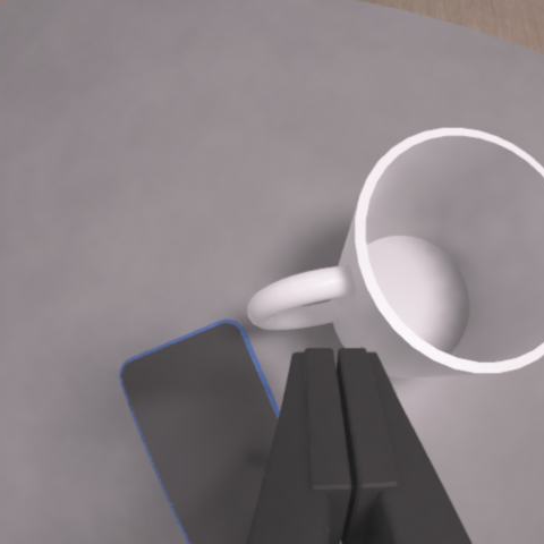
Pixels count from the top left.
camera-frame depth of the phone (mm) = 189
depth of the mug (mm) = 211
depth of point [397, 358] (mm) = 133
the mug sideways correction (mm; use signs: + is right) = 74
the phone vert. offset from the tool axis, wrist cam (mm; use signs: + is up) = -81
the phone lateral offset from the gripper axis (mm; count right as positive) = -52
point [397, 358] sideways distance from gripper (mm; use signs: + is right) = 26
